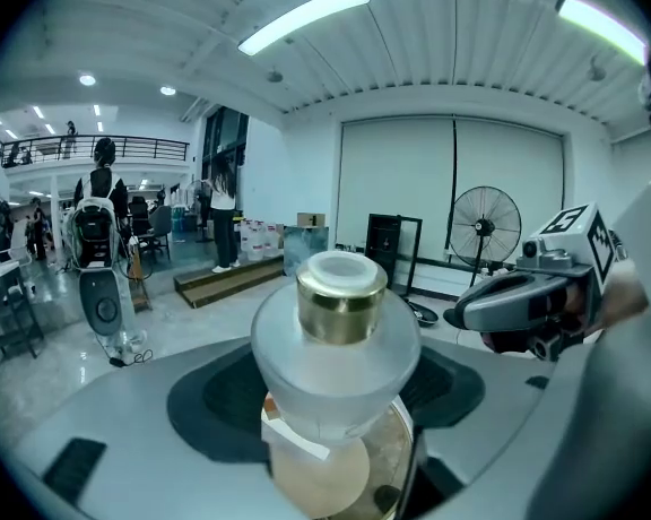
The photo places the standing fan at pixel (485, 230) at a depth of 4.2 feet.
Of the container at pixel (333, 338) and the surface at (373, 171), the one nearer the lens is the container at pixel (333, 338).
When the surface at (398, 223) and the surface at (390, 205) are compared by distance to the camera, the closer is the surface at (398, 223).
The camera is separated from the surface at (391, 195) by 7.7 feet.
As far as I can tell, the surface at (439, 139) is 5.8 feet from the camera.
The camera sees the surface at (350, 92) at a depth of 6.2 feet.
